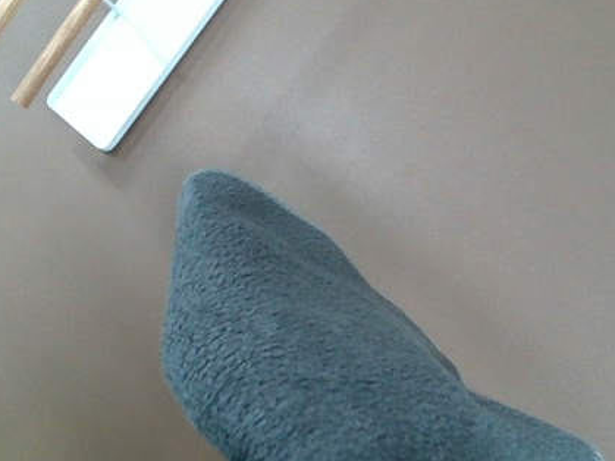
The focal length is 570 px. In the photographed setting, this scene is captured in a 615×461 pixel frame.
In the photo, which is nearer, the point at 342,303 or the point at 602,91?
the point at 342,303

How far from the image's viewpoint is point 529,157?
429mm

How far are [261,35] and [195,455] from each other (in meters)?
0.376

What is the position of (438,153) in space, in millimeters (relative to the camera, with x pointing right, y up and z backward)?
(105, 62, -454)

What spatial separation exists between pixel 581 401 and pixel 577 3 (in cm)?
30.5

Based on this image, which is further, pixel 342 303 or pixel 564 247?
pixel 564 247

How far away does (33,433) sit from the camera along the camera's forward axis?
52.4 cm

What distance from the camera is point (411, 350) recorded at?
141 mm

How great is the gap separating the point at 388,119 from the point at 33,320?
38.5 cm

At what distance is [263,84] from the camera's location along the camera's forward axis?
1.713 ft

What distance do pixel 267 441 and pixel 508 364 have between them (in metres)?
0.331

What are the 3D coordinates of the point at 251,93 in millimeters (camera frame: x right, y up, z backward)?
(-51, 126, -524)

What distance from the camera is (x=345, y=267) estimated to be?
0.549ft

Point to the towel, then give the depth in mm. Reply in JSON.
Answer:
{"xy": [310, 360], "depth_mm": 127}

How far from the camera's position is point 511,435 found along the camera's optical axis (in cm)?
13.9

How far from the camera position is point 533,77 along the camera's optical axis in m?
0.441

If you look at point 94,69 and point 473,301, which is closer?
point 473,301

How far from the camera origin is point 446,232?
0.439 metres
